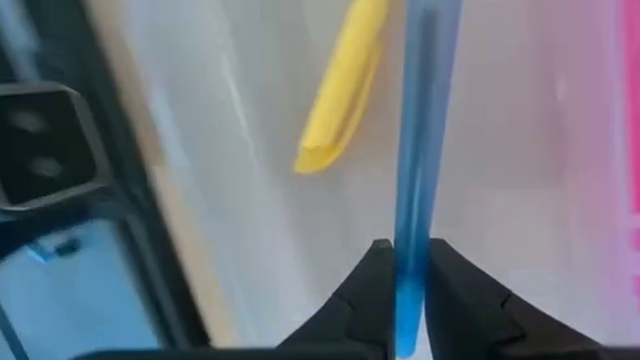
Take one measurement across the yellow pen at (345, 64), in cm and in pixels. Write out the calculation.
Physical size ≈ 1.6 cm
Opposite edges: (330, 59), (374, 74)
Size in pixels = √((374 − 330)² + (74 − 59)²) = 46 px
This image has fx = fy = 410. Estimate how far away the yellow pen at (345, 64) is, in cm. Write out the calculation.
Depth = focal length × physical size / size in pixels = 410 × 1.6 / 46 = 14.3 cm
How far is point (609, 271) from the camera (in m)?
0.153
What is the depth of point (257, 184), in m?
0.178
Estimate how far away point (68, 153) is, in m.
0.159
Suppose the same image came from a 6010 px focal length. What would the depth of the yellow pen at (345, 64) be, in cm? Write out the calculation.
Depth = focal length × physical size / size in pixels = 6010 × 1.6 / 46 = 209.0 cm
